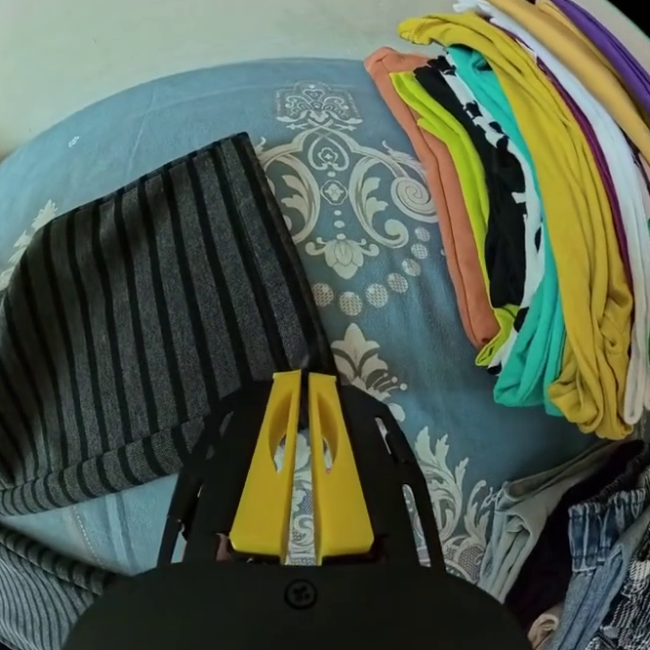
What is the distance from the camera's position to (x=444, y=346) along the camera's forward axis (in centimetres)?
21.1

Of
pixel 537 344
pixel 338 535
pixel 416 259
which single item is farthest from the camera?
pixel 416 259

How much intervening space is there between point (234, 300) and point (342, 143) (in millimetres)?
208

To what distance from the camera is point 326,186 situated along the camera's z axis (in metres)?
0.249

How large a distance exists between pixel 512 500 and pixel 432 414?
100 millimetres

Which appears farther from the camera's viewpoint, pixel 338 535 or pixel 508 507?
pixel 508 507

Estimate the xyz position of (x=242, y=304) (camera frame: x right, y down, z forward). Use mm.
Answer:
(-60, -16, 198)

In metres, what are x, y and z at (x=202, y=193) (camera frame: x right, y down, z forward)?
(-0.104, -0.122, 0.220)

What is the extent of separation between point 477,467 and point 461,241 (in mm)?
179

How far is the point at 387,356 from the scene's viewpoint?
0.205 metres

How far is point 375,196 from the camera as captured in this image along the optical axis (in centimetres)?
24.9

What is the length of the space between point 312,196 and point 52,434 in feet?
1.066

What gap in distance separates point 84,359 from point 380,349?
24.9cm

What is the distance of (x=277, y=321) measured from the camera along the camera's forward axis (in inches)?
7.59

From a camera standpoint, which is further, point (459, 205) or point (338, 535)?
point (459, 205)

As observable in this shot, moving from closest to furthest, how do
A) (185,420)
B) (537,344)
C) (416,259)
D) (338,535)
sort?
(338,535) < (537,344) < (185,420) < (416,259)

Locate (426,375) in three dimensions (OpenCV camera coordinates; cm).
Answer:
(7.8, 3.6, 20.3)

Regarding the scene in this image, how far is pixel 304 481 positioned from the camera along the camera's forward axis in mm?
171

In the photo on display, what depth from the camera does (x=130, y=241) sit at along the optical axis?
20.6 centimetres

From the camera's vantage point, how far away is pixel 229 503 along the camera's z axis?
0.188 feet

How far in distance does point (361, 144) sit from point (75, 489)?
42.8 centimetres

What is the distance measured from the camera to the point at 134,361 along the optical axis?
0.183 meters

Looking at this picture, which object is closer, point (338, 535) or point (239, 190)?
point (338, 535)
